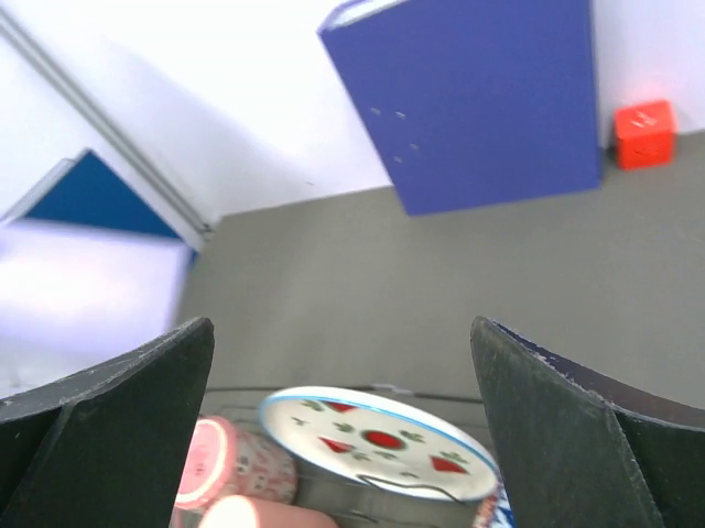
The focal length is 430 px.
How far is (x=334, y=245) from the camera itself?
2.487 feet

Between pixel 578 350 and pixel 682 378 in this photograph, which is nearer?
pixel 682 378

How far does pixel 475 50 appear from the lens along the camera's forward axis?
48.3cm

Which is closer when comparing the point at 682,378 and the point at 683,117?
the point at 682,378

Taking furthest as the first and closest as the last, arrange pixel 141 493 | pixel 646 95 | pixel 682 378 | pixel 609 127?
pixel 609 127 > pixel 646 95 > pixel 682 378 > pixel 141 493

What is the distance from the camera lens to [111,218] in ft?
2.560

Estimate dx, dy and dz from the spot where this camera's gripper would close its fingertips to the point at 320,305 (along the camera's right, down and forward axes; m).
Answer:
(-0.047, 0.039, 0.528)

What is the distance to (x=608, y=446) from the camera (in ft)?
0.236

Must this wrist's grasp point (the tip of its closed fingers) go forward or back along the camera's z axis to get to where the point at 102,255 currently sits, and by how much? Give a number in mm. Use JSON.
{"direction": "forward", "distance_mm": 81}

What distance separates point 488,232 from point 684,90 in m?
0.297

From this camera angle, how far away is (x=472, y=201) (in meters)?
0.660

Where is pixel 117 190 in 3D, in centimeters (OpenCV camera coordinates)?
(-43.3, -14.2, 78.9)

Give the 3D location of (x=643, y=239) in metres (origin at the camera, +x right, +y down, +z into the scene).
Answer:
(0.347, -0.034, 0.509)

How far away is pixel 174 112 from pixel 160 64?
0.096m

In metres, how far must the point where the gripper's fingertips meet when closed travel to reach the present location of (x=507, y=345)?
0.056

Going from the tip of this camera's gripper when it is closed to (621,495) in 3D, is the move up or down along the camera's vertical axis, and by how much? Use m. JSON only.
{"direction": "down", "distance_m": 0.017}

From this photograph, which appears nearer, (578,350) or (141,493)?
(141,493)

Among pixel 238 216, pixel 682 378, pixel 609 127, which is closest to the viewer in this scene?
pixel 682 378

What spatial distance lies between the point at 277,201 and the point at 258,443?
59.0cm

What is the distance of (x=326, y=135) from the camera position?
2.473ft

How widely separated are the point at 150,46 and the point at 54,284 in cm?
63.6

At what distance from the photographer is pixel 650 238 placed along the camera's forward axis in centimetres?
50.7

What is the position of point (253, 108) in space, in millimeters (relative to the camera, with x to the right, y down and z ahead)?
(-171, -277, 747)

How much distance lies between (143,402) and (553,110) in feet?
1.819

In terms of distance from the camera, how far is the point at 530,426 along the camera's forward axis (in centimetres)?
10.2

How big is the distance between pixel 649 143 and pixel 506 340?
22.49 inches

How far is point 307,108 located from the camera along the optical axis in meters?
0.718
